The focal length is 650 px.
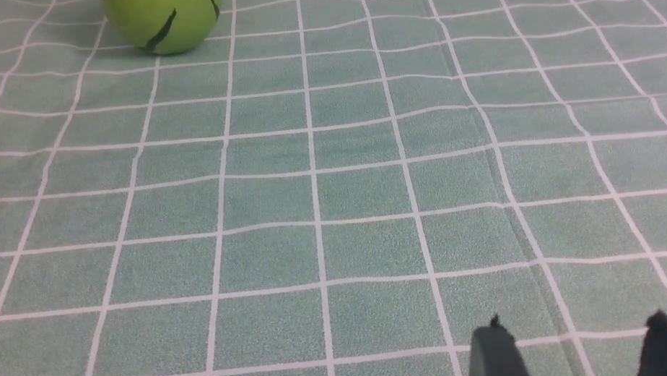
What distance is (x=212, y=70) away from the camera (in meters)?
0.426

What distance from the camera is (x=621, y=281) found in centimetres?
28.1

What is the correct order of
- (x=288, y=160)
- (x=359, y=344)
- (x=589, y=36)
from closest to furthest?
(x=359, y=344) < (x=288, y=160) < (x=589, y=36)

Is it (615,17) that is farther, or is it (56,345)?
(615,17)

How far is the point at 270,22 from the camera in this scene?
47.1cm

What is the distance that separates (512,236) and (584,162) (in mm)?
67

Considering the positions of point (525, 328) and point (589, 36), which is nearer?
point (525, 328)

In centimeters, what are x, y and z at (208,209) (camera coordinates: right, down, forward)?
(-6.2, 1.1, 32.5)

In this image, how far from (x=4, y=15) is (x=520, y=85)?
1.259 ft

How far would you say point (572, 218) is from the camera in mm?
310

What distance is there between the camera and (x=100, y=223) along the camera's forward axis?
322mm

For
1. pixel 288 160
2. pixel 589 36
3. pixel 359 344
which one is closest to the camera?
pixel 359 344

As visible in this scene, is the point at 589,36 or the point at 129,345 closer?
the point at 129,345

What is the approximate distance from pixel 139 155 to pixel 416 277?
0.172 meters

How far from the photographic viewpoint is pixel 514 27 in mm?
445

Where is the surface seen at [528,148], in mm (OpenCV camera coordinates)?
(102, -20, 349)

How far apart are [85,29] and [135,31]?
0.082 meters

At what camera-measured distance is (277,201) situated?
327 mm

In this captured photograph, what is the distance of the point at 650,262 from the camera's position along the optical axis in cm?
28.7

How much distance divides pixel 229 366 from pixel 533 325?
123mm

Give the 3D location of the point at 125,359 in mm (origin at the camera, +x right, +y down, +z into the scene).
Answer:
(-84, 69, 261)

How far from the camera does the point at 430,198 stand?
0.324 metres

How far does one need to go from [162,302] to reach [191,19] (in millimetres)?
208
